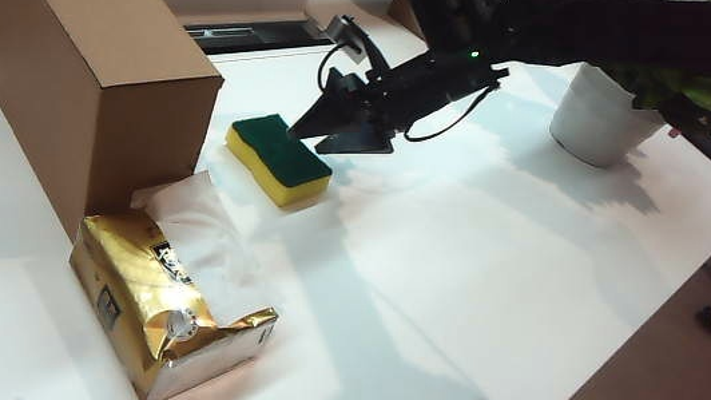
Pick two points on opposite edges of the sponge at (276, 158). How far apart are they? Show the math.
Real size ≈ 11.5 cm
Endpoints: (240, 121), (314, 198)
Size in the image = √((314 - 240)² + (198 - 121)²) = 107 px
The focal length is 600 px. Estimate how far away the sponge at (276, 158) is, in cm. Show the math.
Depth = focal length · real size / size in the image = 600 · 11.5 / 107 = 64.5 cm
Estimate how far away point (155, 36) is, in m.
0.44
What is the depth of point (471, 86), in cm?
56.4
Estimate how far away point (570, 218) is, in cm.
82.4
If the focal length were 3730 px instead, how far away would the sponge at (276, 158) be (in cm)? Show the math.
Depth = focal length · real size / size in the image = 3730 · 11.5 / 107 = 400.9 cm
